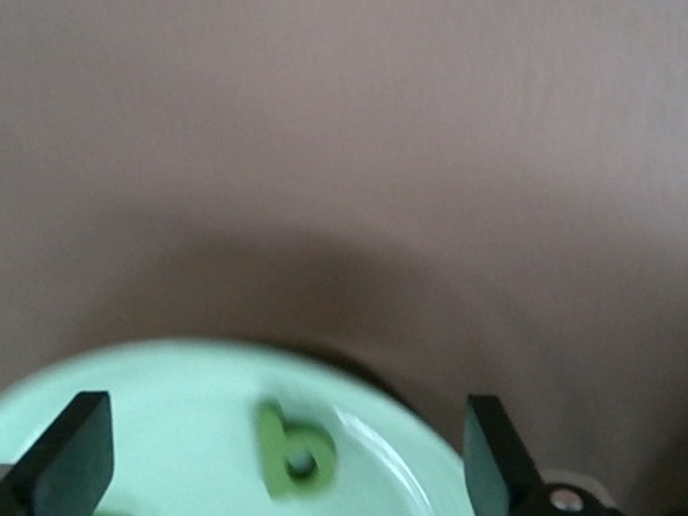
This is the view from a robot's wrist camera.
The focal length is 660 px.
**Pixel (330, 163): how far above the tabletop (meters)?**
Around 0.000m

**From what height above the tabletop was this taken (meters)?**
Around 0.195m

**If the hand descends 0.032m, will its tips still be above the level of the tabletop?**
Yes

